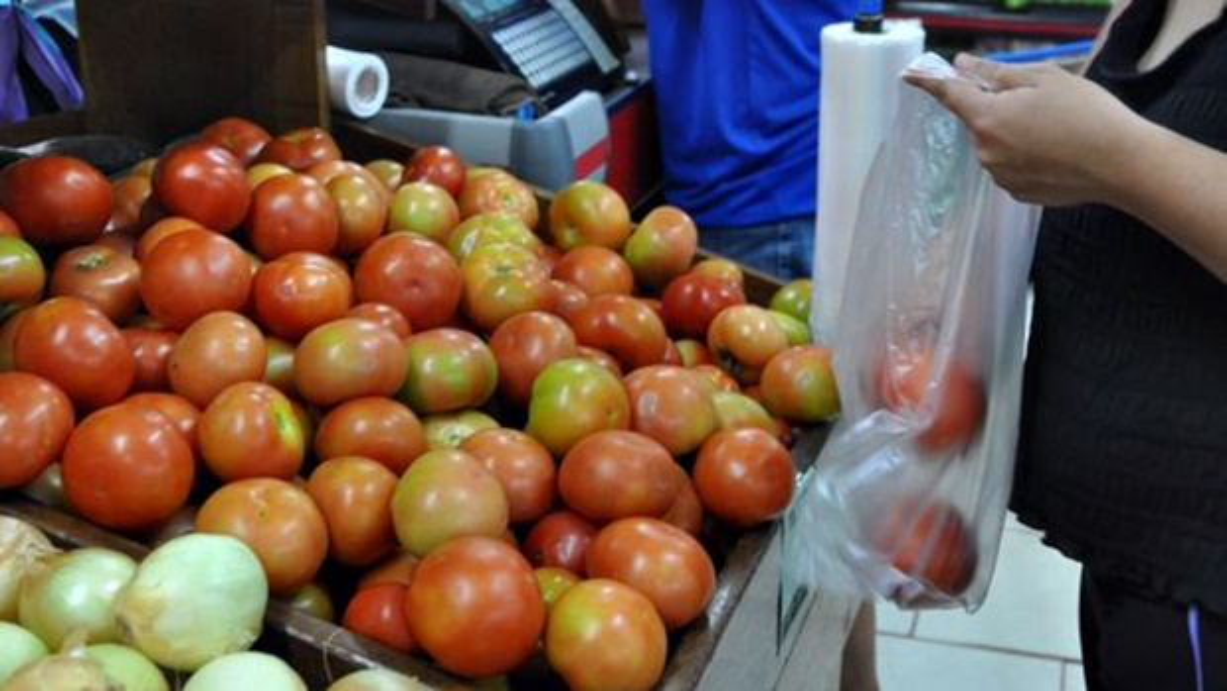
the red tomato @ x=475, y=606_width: 0.08 m
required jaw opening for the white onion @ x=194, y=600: 0.08 m
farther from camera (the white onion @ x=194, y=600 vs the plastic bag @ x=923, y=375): the plastic bag
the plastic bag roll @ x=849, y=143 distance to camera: 1.68 m
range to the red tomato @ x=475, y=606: 1.16 m
